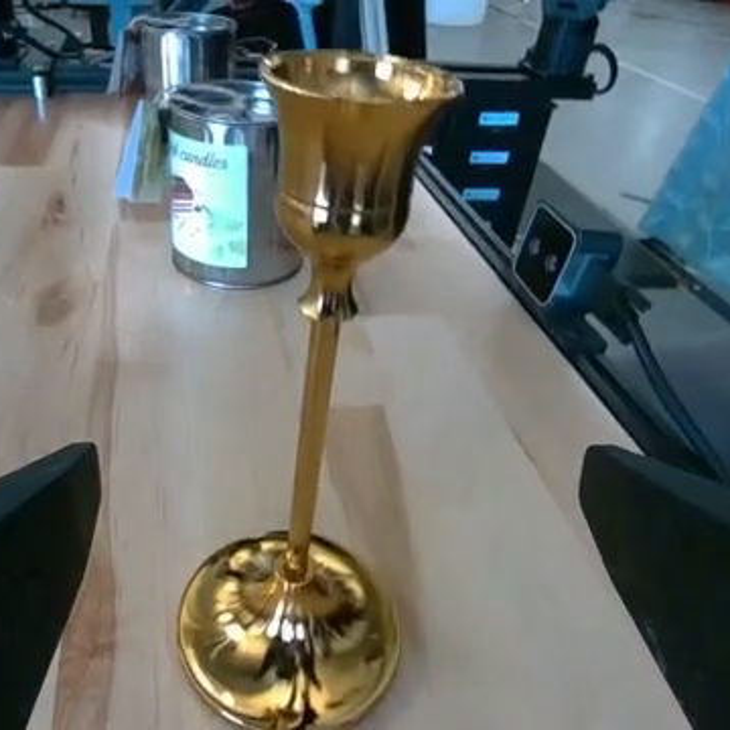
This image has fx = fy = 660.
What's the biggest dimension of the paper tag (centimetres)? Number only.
6.3
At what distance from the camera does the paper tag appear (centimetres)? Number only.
32.6
